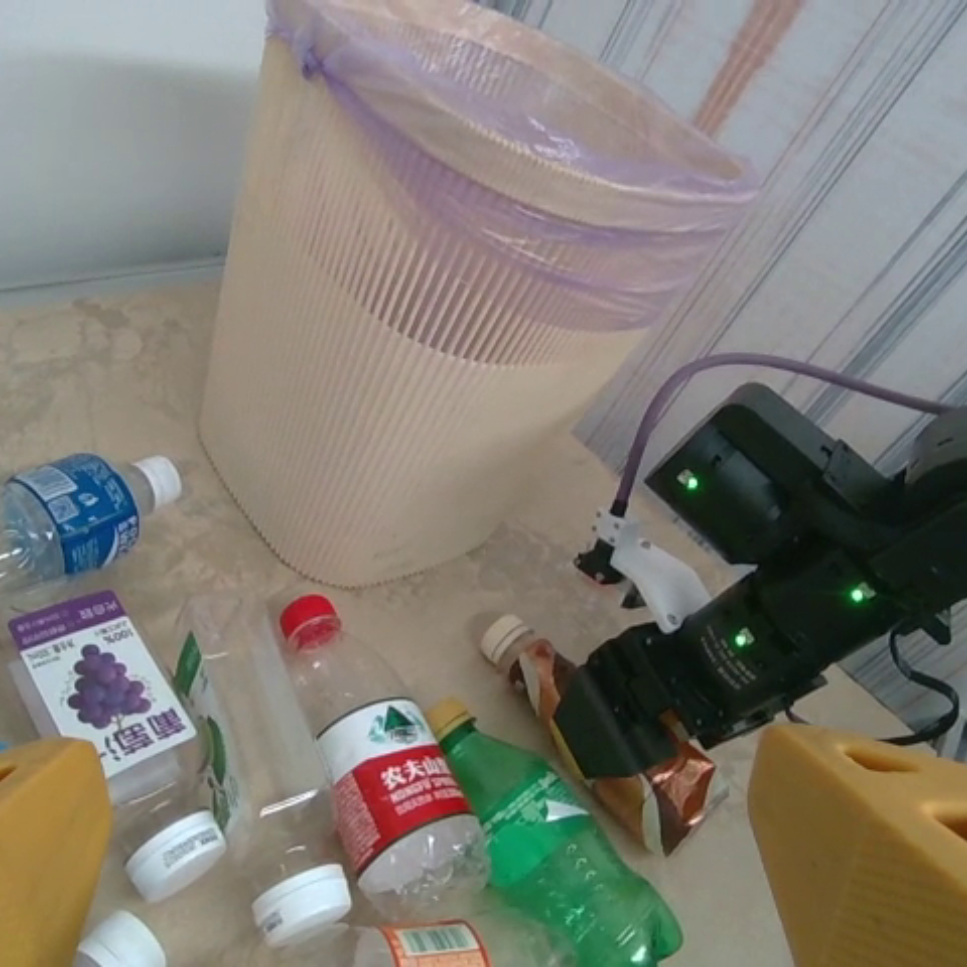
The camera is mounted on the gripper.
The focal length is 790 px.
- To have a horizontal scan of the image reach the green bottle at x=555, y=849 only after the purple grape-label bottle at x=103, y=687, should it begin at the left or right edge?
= left
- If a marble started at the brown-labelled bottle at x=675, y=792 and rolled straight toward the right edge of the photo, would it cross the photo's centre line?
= no
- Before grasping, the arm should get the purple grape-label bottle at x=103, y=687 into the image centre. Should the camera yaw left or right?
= left
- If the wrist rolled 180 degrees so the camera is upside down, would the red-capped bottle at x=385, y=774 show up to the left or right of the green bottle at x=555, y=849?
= right
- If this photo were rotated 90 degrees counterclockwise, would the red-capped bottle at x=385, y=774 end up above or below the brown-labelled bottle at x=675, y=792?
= below
